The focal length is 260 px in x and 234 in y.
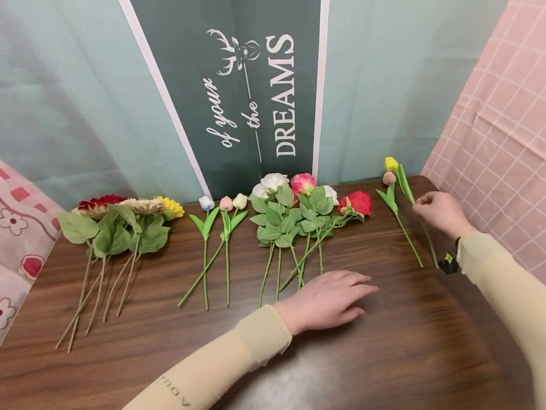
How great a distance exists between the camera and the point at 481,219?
591 millimetres

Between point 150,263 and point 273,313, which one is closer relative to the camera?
point 273,313

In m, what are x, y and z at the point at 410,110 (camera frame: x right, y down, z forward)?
(0.327, -0.251, 0.596)

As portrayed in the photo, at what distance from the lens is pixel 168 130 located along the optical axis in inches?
22.66

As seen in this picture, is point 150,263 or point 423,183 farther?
point 423,183

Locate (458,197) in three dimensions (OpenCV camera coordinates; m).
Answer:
(0.501, -0.022, 0.661)

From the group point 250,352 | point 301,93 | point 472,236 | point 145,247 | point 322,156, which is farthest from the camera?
point 322,156

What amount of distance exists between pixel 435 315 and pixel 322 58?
58.2cm

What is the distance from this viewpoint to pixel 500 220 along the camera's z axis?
0.54 m

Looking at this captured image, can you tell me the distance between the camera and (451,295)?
1.640ft

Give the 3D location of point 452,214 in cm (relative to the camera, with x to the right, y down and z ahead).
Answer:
(34.1, 2.1, 46.7)

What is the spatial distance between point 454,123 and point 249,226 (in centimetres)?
58.2

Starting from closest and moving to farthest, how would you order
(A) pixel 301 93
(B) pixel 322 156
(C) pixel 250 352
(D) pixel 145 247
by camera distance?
(C) pixel 250 352 < (A) pixel 301 93 < (D) pixel 145 247 < (B) pixel 322 156

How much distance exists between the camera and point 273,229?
1.968 feet

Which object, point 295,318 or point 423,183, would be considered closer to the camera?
point 295,318

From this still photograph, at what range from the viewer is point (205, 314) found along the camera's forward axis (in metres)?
0.51

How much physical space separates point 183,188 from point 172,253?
0.19 meters

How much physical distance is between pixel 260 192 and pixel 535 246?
1.979 feet

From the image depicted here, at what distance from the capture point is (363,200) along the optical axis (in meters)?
0.64

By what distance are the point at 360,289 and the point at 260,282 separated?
215mm

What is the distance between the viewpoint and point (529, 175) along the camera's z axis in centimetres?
45.5

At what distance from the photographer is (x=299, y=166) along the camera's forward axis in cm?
70.5

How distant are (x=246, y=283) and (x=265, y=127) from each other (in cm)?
38.1
